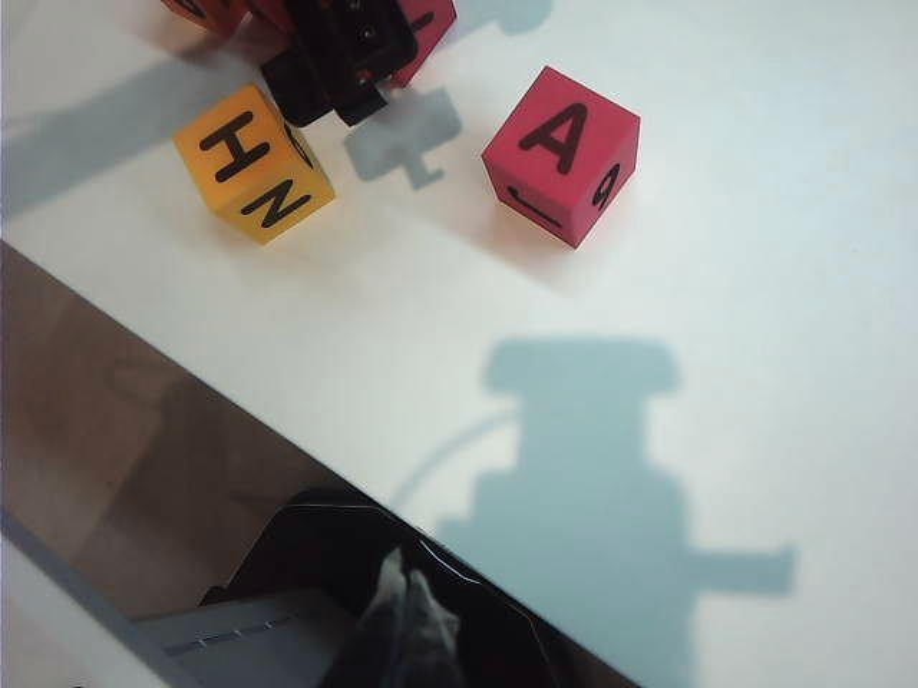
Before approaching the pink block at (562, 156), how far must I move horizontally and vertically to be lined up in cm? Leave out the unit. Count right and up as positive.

[4.6, 0.2]

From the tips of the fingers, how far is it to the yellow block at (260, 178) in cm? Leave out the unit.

26.2

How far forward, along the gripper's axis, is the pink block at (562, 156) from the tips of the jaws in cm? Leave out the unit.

22.3

